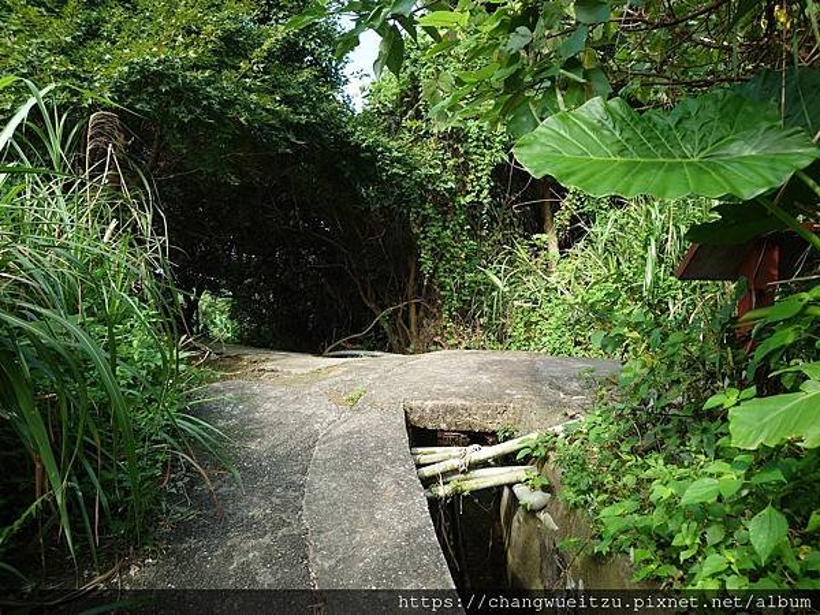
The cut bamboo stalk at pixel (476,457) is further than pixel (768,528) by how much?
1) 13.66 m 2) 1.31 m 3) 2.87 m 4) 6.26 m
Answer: 2
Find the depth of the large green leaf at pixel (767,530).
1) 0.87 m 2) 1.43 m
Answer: 2
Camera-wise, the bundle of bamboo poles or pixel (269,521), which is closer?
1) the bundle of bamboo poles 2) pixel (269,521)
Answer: 2
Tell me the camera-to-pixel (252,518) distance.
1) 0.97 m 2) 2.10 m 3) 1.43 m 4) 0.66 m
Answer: 2
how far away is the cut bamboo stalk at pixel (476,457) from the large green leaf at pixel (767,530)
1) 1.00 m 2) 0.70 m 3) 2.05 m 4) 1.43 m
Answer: 4
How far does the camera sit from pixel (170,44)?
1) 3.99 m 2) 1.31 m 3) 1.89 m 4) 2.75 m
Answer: 1
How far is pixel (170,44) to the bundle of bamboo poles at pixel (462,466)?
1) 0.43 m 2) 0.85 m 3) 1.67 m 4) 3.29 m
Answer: 4
